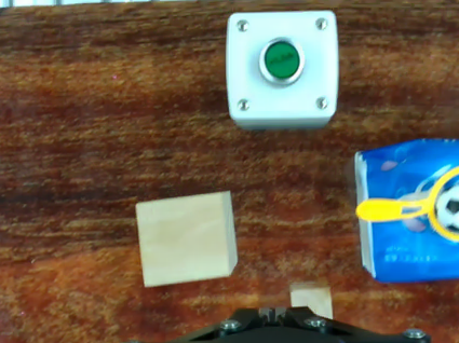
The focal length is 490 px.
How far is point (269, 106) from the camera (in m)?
0.331
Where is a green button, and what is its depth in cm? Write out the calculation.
Location: (283, 58)
Opposite edges: (269, 47), (295, 73)
Size in pixels = √((295 - 269)² + (73 - 47)²) = 37 px
True size ≈ 2.4 cm
Distance from the camera = focal length · true size / size in pixels = 490 · 2.4 / 37 = 31.8 cm
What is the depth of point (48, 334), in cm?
40.8
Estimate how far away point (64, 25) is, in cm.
40.2
